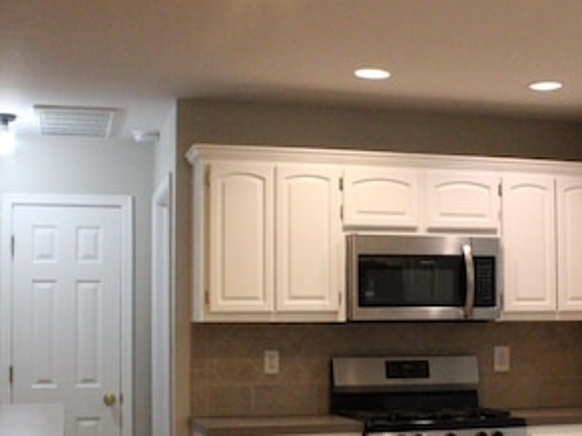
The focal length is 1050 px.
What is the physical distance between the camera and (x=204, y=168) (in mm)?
4834

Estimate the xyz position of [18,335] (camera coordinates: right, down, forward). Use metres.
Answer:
(-1.56, 0.68, 6.23)

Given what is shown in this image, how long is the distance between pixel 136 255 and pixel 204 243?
1.67 meters

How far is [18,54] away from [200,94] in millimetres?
936

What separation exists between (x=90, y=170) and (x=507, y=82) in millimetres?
2784

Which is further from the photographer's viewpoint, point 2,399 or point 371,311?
point 2,399

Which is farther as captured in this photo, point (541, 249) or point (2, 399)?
point (2, 399)

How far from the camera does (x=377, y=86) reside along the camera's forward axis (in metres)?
4.79

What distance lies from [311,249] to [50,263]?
207cm

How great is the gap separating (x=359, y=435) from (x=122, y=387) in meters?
2.11

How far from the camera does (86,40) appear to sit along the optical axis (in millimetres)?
4094

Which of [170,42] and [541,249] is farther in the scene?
[541,249]

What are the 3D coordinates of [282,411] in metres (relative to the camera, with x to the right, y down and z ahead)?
(-0.04, 0.94, 5.09)

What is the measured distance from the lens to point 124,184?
21.1 feet

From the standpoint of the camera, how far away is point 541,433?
4.78m

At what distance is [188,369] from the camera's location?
501 cm

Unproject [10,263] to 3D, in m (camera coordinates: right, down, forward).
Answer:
(-1.60, 0.27, 6.26)

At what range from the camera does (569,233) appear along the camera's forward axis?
17.1 feet

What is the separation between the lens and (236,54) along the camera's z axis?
426 cm

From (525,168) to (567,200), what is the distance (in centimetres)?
28

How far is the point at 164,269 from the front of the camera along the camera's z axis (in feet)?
19.5

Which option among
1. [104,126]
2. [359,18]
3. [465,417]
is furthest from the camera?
[104,126]

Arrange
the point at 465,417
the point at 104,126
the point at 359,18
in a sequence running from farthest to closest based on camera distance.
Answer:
the point at 104,126 → the point at 465,417 → the point at 359,18
